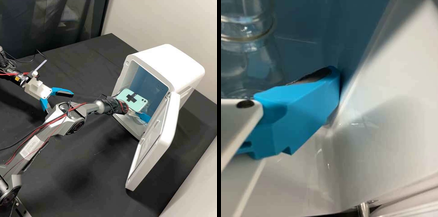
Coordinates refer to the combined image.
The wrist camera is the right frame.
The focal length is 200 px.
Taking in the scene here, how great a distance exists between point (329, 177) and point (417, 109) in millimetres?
124

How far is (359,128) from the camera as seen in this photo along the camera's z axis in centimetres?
13.9

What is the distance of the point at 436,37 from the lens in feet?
0.238

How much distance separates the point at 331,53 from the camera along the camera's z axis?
22.0 centimetres

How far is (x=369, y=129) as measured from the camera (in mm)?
123

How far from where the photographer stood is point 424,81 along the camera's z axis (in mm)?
78

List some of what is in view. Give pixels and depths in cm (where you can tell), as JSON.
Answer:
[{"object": "side wall", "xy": [401, 90], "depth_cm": 9.3}, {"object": "flask", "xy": [236, 32]}, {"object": "blue back panel", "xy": [334, 36], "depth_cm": 21.0}]

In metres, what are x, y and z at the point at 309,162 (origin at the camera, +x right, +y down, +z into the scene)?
(-0.018, 0.050, 0.187)

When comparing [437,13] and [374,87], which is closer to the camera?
[437,13]

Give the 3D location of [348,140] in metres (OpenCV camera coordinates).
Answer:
(0.015, 0.026, 0.160)

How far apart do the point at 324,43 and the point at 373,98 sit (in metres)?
0.154

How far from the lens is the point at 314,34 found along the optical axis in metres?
0.262

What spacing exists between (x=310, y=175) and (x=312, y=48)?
16.5 centimetres

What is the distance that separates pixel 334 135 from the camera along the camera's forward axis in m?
0.195

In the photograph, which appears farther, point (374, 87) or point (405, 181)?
point (374, 87)

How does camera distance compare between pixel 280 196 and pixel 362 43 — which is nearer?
pixel 362 43

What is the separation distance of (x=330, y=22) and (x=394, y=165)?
0.607 ft

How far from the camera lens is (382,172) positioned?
10.8 cm
